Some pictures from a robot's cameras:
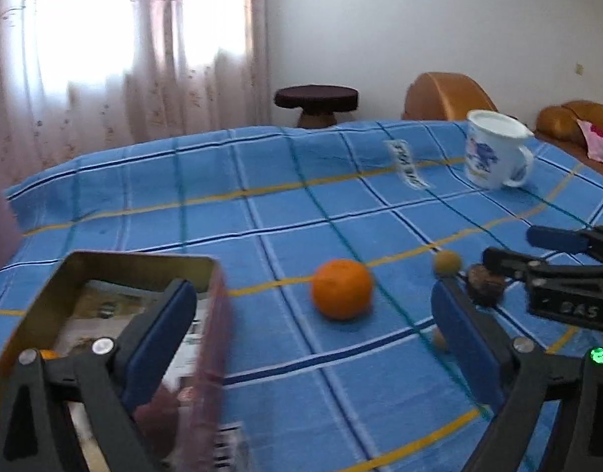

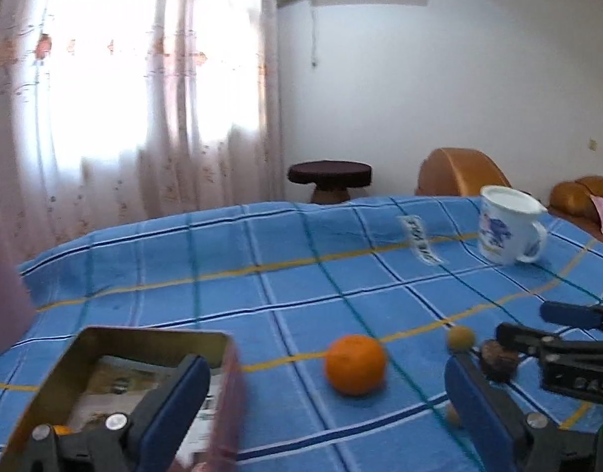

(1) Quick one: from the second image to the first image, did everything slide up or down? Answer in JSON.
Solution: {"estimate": "up"}
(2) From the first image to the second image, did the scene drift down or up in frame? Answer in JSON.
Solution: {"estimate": "down"}
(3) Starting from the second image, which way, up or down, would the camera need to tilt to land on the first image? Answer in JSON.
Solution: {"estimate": "down"}
